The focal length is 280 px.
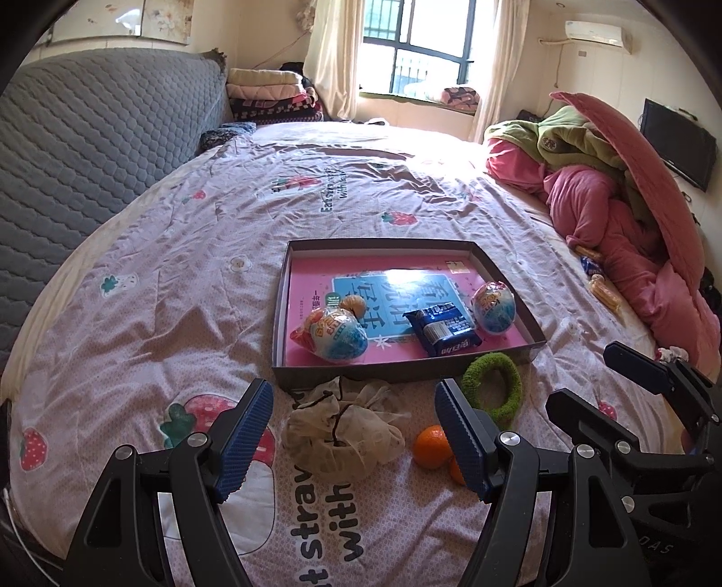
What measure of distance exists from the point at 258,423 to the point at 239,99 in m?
1.994

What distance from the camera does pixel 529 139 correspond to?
76.0 centimetres

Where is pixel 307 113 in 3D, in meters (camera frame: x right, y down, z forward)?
(-0.333, -1.330, 1.525)

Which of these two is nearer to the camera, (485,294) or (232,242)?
(485,294)

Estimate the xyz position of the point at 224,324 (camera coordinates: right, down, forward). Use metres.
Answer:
(-0.159, 0.018, 0.307)

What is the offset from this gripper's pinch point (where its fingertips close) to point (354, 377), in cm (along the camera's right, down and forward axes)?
(-0.2, 2.7, 11.8)

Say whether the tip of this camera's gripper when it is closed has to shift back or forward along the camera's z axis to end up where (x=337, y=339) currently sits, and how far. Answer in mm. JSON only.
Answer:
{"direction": "forward", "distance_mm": 114}

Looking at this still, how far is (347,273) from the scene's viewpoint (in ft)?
1.279

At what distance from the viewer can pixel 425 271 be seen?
1.327 feet

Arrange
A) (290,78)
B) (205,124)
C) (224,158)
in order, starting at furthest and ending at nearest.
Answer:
(290,78), (205,124), (224,158)

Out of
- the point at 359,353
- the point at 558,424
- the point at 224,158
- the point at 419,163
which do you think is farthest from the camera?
the point at 419,163

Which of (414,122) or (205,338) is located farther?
(414,122)

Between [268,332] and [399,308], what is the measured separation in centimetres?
15.8

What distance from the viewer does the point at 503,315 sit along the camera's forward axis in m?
0.279

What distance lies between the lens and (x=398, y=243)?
42.1 cm

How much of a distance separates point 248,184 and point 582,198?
866mm

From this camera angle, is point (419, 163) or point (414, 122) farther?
point (414, 122)

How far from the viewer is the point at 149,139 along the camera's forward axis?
0.616 meters

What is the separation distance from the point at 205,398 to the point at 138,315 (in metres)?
0.179

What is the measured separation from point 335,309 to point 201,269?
0.766ft

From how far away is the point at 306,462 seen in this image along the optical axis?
0.635ft

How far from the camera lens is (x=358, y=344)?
24.7 centimetres

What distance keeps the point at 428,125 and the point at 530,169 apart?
7.068 ft

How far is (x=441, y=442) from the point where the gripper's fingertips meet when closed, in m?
0.123

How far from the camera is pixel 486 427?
3.14 inches

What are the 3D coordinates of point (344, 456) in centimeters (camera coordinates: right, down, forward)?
(-0.9, 10.6, 18.3)

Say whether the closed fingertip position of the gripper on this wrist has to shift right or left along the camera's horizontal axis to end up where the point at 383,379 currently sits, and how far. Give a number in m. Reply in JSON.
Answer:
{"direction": "right", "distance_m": 0.026}
